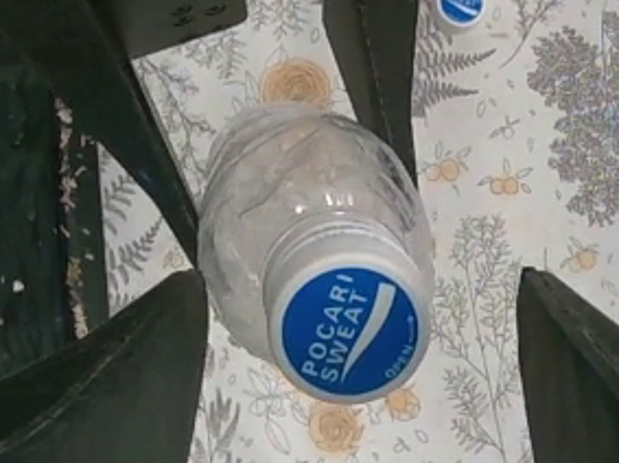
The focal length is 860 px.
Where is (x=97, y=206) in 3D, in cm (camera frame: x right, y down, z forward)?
(-11.8, -1.5, 49.2)

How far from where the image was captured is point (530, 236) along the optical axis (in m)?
0.49

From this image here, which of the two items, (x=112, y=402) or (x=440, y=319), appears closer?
(x=112, y=402)

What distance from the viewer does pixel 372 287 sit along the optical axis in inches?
6.02

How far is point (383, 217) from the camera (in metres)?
0.19

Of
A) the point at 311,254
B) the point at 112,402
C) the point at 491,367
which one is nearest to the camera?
the point at 112,402

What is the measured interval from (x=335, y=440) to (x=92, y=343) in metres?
0.38

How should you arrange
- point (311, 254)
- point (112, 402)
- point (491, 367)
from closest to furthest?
point (112, 402)
point (311, 254)
point (491, 367)

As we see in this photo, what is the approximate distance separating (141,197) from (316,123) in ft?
0.92

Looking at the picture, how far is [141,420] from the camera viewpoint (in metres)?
0.11

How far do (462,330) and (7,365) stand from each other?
0.25m

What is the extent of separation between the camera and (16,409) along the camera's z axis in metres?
0.09

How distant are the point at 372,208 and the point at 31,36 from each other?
8.3 centimetres

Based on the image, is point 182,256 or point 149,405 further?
point 182,256

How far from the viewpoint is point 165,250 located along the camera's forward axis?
0.48 metres

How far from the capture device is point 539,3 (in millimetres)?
502

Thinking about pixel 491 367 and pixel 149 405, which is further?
pixel 491 367

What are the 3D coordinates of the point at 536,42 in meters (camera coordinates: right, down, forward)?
(0.136, -0.113, 0.499)

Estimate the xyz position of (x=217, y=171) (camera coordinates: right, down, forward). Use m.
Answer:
(-0.024, -0.016, 0.228)

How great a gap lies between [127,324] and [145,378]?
0.036 feet

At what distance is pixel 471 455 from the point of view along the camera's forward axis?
18.72 inches

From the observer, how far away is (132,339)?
109 mm

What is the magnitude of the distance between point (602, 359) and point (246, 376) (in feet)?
1.27
